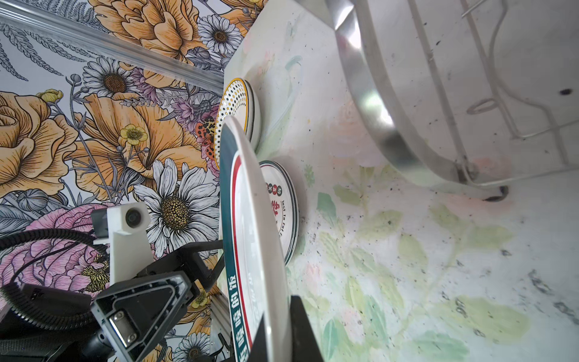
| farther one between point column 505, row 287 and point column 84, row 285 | Point column 84, row 285. |
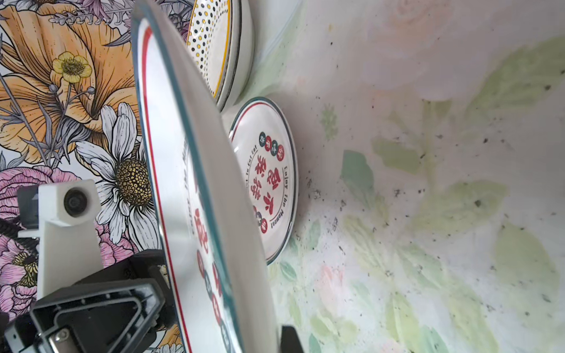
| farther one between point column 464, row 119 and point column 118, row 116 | Point column 118, row 116. |
